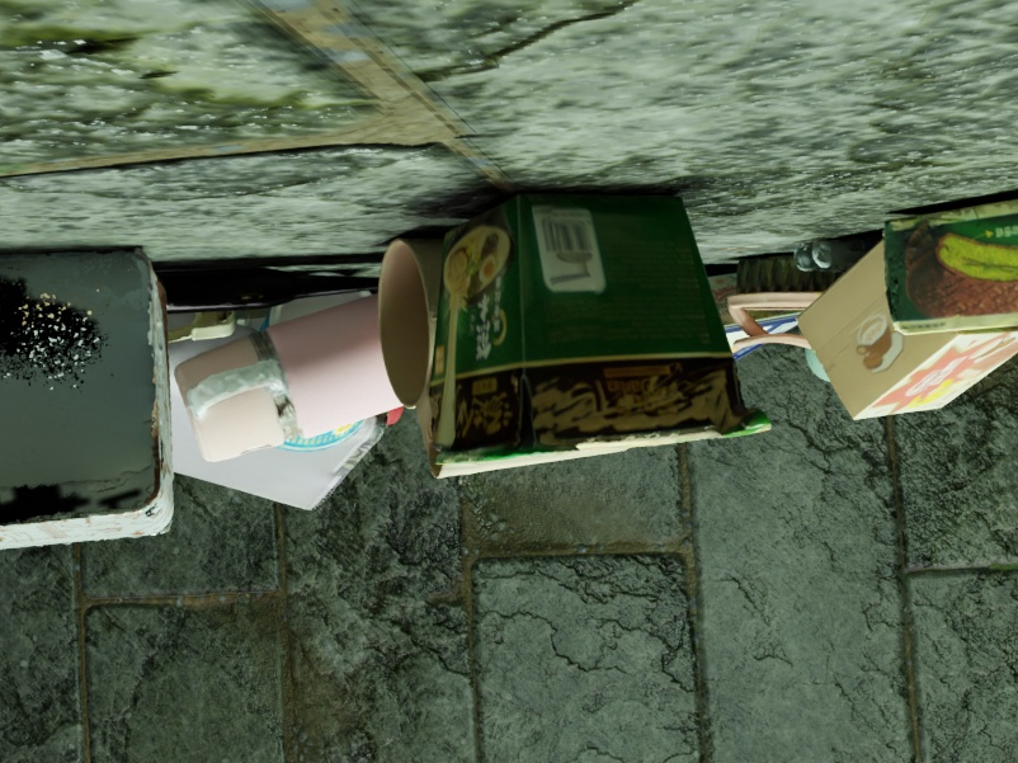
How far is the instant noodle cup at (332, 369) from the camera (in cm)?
104.1
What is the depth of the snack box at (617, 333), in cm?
49.2
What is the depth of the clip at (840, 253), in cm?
72.6
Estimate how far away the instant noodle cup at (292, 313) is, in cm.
74.7
